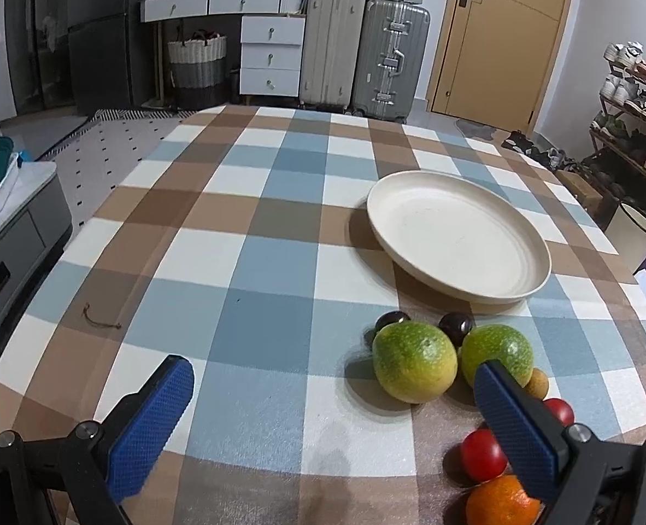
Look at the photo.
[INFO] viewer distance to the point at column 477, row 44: 180.1 cm
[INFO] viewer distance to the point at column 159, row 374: 9.1 cm
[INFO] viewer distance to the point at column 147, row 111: 171.0 cm
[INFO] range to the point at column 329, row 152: 43.6 cm
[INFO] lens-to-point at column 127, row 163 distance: 124.0 cm
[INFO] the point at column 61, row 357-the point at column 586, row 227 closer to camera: the point at column 61, row 357
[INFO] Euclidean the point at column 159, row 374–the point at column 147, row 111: 214.2 cm
